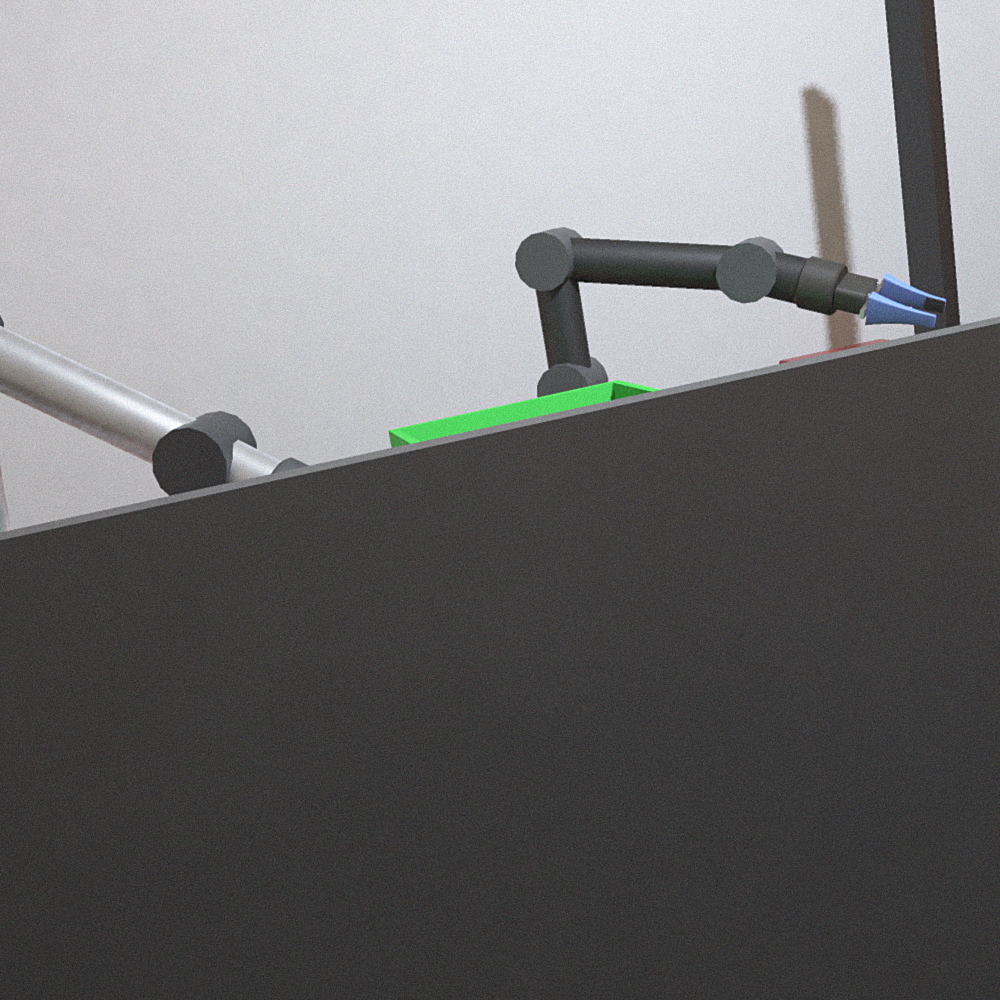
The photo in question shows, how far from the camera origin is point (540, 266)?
1.64 m

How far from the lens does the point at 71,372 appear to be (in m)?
1.10

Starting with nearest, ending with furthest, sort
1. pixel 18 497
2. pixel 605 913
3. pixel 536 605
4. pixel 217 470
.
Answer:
pixel 536 605
pixel 605 913
pixel 217 470
pixel 18 497

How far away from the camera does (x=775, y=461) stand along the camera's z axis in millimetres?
698

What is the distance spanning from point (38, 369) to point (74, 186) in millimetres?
2746

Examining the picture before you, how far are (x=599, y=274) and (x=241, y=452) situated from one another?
69.5cm

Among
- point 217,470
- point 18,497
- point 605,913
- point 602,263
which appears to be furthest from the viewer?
point 18,497

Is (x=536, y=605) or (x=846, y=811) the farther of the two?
(x=846, y=811)

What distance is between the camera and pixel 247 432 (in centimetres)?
114.3

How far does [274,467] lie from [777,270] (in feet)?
2.53

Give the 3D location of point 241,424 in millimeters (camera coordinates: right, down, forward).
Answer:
(-238, -69, 1143)

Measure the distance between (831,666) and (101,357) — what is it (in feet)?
10.90

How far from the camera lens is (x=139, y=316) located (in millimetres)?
3681

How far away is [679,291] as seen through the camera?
12.152 feet

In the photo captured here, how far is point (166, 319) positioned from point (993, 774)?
128.38 inches

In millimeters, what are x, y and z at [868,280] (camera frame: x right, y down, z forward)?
(459, -273, 1550)

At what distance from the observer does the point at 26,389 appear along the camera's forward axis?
1.09m

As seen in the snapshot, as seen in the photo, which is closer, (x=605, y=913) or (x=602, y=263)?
(x=605, y=913)

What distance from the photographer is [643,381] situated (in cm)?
376.4

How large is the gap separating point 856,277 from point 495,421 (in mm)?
489

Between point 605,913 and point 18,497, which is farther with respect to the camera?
point 18,497

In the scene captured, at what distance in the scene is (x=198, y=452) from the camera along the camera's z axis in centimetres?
108.5

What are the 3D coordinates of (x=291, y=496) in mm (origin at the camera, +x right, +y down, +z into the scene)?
(-105, -2, 629)
